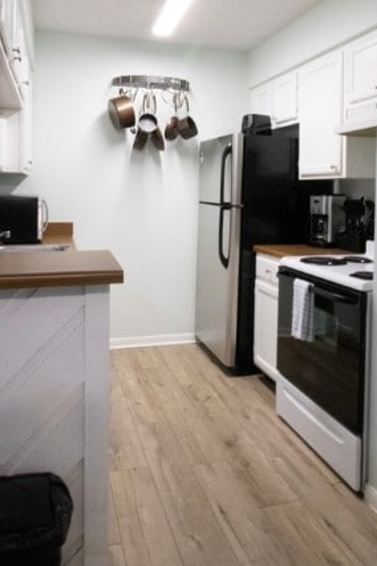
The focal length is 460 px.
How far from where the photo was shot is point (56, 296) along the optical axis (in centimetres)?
142

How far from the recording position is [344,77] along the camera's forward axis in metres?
2.57

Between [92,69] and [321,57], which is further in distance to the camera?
[92,69]

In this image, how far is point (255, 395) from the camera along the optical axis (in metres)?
3.13

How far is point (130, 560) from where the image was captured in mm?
1819

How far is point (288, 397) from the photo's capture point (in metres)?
2.70

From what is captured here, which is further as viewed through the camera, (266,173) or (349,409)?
(266,173)

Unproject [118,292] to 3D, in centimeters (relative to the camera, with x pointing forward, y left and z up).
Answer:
(389, 58, -5)

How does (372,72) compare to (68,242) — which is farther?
(68,242)

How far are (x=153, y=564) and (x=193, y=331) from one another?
7.90 feet

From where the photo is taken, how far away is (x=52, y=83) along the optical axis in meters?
3.46

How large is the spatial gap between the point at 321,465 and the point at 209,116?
2761 mm

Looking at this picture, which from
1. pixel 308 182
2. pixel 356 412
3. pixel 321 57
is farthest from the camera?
pixel 308 182

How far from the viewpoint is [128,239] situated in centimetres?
385

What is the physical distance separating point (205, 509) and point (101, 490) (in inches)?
26.3

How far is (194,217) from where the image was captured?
3972 mm

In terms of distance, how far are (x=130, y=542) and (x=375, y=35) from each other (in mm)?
2605

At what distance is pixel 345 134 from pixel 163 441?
1.96 meters

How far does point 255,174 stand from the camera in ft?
10.2

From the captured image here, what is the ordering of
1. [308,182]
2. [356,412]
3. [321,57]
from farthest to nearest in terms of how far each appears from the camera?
[308,182]
[321,57]
[356,412]

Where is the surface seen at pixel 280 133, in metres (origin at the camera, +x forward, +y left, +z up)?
(3.40, -0.71, 1.16)

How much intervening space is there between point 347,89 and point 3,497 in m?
2.53

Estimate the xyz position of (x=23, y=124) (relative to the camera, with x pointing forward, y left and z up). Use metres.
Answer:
(2.74, 1.03, 0.99)
